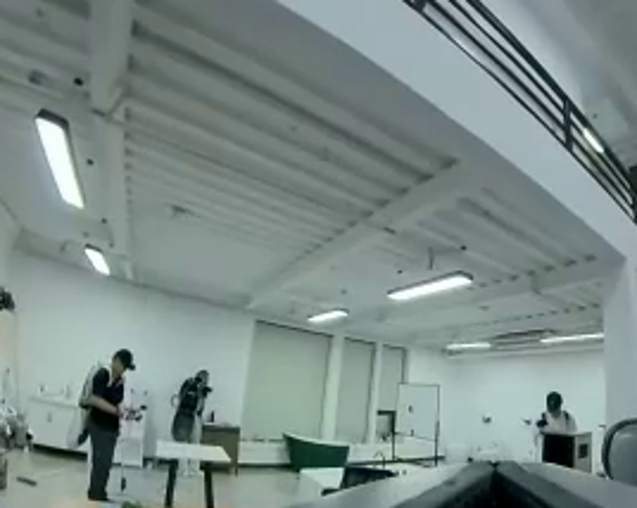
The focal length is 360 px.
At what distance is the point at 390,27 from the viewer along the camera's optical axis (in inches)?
55.47

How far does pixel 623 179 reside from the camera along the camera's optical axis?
9.262ft

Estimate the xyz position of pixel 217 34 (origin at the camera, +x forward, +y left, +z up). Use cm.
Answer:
(173.1, 54.7, 102.4)

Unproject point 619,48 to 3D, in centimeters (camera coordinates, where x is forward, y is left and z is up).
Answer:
(341.3, -370.8, 307.0)

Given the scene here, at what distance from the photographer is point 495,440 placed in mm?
4817

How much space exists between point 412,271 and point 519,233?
1535 mm

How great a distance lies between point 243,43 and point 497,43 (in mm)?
1587

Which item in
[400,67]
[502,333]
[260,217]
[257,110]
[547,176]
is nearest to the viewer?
[400,67]

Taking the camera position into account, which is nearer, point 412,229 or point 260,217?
point 412,229

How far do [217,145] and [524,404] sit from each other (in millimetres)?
5269

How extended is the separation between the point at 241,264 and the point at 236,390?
224.1 centimetres

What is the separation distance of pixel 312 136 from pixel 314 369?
4.87 metres

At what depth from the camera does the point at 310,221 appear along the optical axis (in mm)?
3432

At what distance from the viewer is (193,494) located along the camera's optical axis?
14.861 feet

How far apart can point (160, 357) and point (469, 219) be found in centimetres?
501.9

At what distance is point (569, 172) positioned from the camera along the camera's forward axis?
1.85 metres

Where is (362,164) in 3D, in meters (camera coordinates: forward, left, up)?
(2.417, -0.267, 0.590)

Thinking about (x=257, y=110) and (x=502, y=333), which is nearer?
(x=257, y=110)

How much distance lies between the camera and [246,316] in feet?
20.53

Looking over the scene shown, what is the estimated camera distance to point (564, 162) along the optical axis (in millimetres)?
1844

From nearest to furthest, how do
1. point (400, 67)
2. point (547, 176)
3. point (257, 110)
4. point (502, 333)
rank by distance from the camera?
point (400, 67) → point (547, 176) → point (257, 110) → point (502, 333)

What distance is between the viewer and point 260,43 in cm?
142.2

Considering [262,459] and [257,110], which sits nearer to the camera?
[257,110]
